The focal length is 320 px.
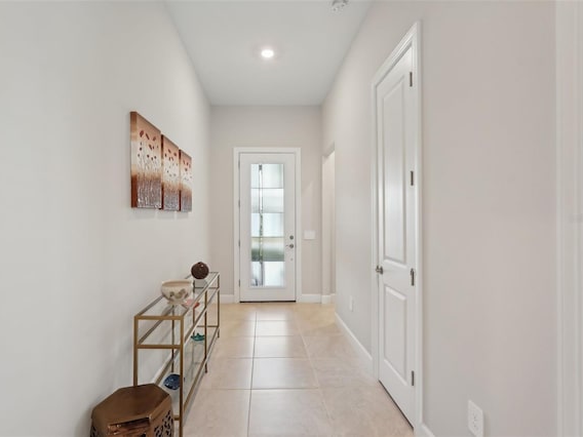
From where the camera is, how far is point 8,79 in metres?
0.94

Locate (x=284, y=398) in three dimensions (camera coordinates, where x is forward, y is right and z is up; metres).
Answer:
(2.21, -0.05, -1.24)

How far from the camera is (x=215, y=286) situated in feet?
11.7

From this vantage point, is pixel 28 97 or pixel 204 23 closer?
pixel 28 97

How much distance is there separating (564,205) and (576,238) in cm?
10

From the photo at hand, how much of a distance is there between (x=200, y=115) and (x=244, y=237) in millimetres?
1813

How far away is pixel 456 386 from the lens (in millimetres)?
1498

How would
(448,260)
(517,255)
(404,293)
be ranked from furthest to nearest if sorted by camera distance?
(404,293)
(448,260)
(517,255)

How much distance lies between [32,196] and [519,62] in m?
1.67

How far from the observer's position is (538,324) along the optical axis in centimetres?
105

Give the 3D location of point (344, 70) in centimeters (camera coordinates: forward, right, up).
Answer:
(345, 55, 157)

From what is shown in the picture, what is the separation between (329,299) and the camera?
4.82 meters

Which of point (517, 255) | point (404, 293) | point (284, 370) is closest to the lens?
point (517, 255)

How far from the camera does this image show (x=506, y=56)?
1163 mm

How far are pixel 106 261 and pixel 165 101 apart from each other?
152cm

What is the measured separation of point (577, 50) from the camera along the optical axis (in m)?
0.90

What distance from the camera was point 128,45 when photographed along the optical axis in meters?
1.80

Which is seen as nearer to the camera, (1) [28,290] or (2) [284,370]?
(1) [28,290]

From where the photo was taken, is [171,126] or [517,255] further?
[171,126]

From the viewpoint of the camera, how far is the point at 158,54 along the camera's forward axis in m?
2.33

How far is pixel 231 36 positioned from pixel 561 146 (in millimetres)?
2795

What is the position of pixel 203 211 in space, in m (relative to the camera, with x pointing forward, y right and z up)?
(4.15, -1.15, 0.09)

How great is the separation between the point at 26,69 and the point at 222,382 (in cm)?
224
